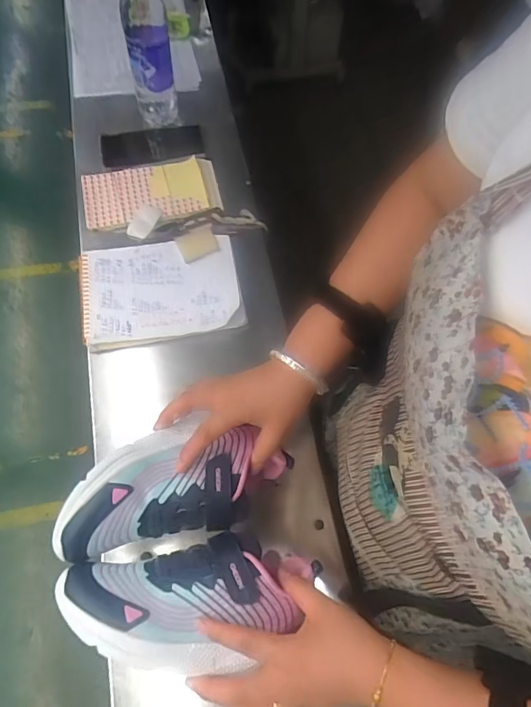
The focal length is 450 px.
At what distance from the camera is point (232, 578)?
1.202 feet

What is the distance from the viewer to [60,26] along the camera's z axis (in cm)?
86.6

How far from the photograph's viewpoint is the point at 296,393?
15.89 inches

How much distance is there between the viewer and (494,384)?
213mm

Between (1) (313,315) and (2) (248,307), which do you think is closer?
(1) (313,315)

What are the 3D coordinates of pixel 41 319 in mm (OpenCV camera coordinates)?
(-311, -47, 632)

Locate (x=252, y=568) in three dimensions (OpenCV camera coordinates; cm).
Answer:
(-1.1, 17.7, 37.2)

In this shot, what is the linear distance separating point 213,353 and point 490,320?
0.44m

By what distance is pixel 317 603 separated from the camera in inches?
14.25

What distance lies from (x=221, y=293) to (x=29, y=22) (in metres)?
0.72

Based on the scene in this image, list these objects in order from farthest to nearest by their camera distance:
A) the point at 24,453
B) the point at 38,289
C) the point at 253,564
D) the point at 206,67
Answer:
the point at 206,67, the point at 38,289, the point at 24,453, the point at 253,564

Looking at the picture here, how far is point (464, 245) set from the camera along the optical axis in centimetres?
23.2

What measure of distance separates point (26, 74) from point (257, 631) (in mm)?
931

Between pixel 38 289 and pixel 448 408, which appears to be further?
pixel 38 289

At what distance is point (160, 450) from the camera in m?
0.41

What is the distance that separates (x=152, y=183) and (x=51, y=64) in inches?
13.95

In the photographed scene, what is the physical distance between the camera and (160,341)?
59.8cm

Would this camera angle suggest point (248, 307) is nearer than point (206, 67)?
Yes

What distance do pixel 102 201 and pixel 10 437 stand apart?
0.36 m

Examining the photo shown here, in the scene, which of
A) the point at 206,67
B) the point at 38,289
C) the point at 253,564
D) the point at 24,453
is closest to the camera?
the point at 253,564

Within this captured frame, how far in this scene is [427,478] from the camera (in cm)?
23.1

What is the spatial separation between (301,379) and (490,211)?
0.22m

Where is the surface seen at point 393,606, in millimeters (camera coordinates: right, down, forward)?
(130, 257, 457)
